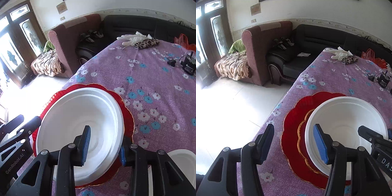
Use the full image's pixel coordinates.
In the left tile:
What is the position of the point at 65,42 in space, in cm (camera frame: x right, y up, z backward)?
(-42.1, 72.2, -98.2)

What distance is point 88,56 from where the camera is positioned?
45.32 inches

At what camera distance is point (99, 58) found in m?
0.33

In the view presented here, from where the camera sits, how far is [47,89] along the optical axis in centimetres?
160.7

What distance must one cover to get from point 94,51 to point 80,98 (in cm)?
111.3

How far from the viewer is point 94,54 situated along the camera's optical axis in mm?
1111

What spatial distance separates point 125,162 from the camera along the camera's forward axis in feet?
0.20

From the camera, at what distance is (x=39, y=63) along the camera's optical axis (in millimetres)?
1676

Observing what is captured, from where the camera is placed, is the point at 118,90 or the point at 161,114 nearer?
the point at 161,114

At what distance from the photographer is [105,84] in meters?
0.25

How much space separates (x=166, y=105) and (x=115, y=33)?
1.41 meters

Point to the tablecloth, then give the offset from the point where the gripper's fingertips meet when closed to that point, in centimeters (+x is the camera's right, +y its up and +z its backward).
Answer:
(156, 75), offset (16.9, 11.7, -11.0)

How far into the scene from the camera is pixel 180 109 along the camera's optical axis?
157 millimetres

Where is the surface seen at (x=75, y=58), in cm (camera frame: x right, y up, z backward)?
(-33.6, 58.4, -124.9)

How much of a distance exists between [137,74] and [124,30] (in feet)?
4.15

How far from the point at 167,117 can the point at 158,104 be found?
40 millimetres

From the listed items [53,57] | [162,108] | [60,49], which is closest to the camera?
[162,108]
